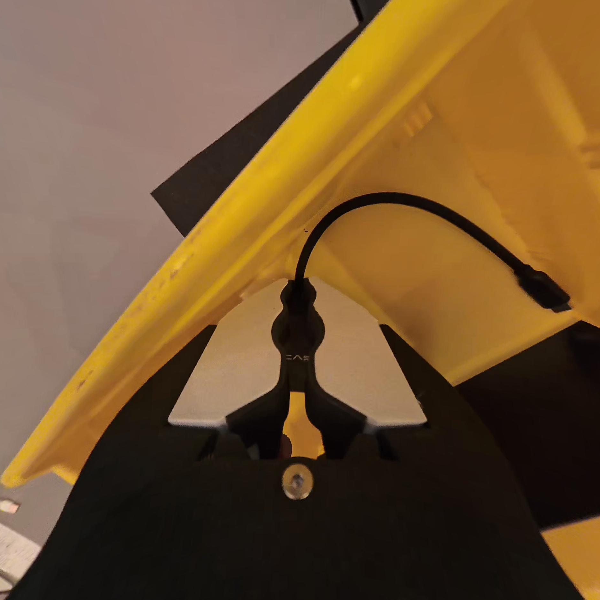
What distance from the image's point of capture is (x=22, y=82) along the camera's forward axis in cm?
13.5

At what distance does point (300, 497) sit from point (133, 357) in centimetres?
6.0

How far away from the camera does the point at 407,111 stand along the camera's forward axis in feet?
0.333

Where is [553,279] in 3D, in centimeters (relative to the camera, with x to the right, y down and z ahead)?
(12.5, -1.0, 12.9)

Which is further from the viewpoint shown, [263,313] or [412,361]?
[263,313]

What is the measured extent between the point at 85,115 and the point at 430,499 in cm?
21.2

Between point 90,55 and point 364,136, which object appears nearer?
point 364,136

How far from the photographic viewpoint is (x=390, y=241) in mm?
138

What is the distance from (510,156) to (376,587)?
0.131 metres

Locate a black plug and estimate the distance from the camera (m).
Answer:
(544, 294), 0.131 m

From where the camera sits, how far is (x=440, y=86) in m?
0.101

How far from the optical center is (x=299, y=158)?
48 millimetres

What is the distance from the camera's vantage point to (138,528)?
0.043 meters

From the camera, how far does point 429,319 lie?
0.151 metres

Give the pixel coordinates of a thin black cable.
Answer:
[384, 197]

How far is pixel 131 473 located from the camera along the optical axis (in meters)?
0.053

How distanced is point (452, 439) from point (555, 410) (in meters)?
0.098

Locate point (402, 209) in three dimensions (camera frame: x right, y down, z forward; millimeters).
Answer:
(51, -46, 131)

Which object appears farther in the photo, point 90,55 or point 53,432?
point 90,55

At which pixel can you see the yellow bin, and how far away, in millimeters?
(407, 134), 118 millimeters
